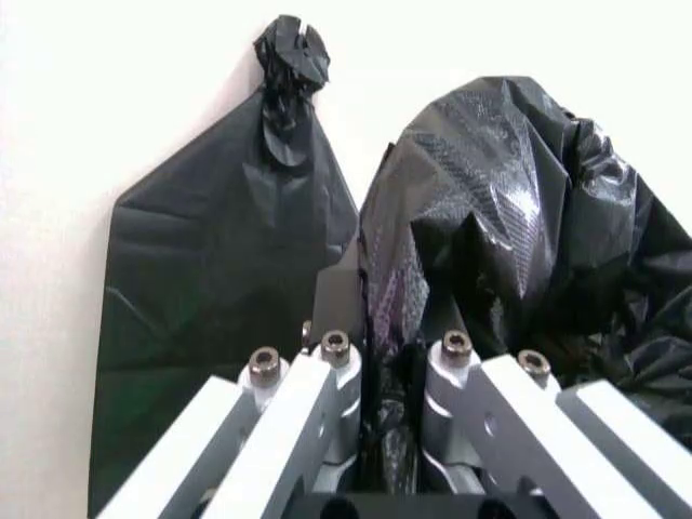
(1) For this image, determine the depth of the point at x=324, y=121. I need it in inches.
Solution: 17.2
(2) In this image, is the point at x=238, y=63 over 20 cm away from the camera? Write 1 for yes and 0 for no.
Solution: 1
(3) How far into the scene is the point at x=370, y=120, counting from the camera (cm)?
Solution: 46.6
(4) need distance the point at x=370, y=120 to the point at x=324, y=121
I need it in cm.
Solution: 6.6
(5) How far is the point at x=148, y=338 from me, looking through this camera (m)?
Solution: 0.355
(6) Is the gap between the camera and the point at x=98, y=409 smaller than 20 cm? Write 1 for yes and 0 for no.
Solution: 0
